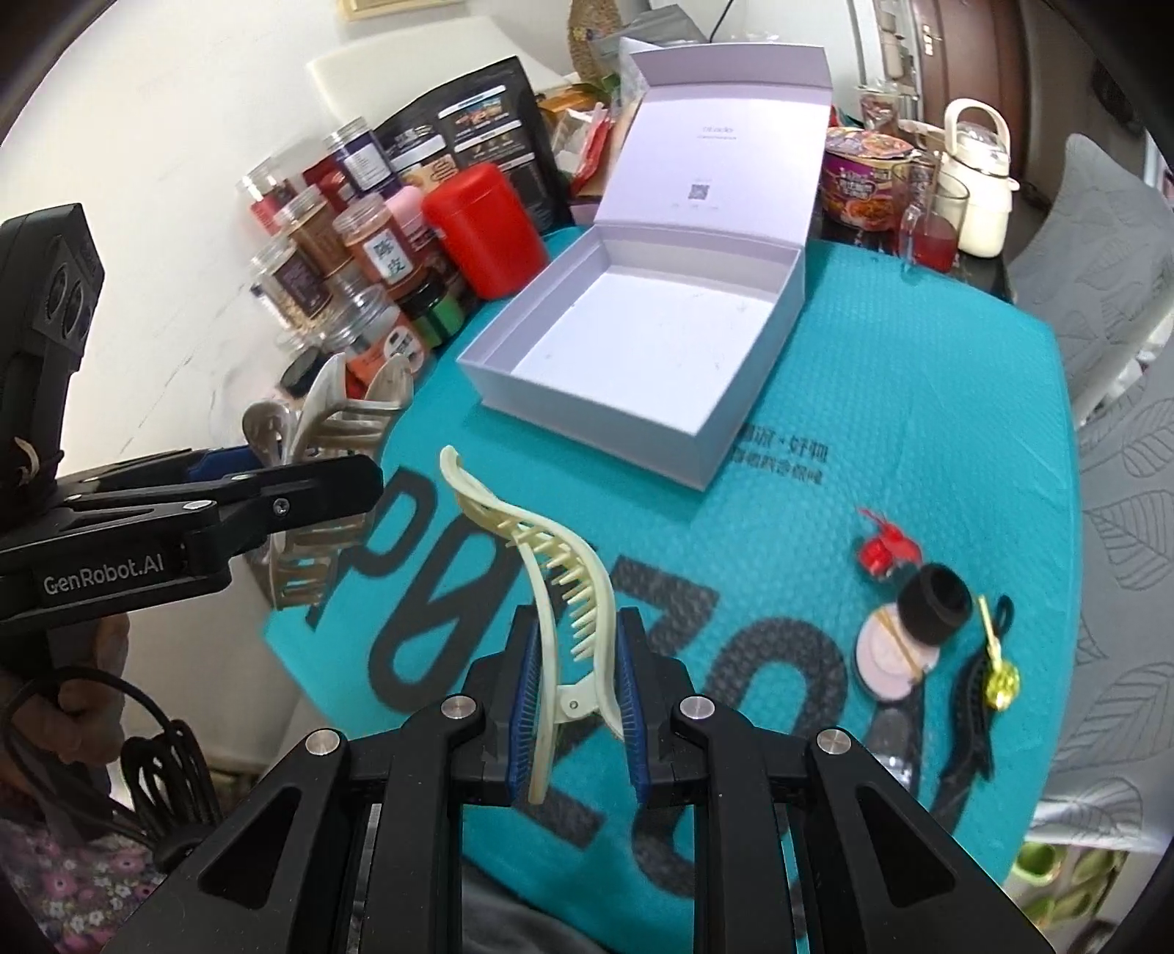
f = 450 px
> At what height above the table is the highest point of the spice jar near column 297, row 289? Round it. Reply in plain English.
Its top is 21 centimeters up.
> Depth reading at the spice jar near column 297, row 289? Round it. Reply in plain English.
Depth: 37 centimeters.
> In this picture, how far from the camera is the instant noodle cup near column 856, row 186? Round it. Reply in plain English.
Roughly 34 centimeters.
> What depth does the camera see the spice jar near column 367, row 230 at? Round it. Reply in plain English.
36 centimeters from the camera.
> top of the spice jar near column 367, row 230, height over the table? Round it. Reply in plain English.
It reaches 19 centimeters.
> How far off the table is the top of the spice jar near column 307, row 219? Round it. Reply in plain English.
It reaches 23 centimeters.
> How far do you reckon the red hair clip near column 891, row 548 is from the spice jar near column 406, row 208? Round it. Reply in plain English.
Close to 56 centimeters.
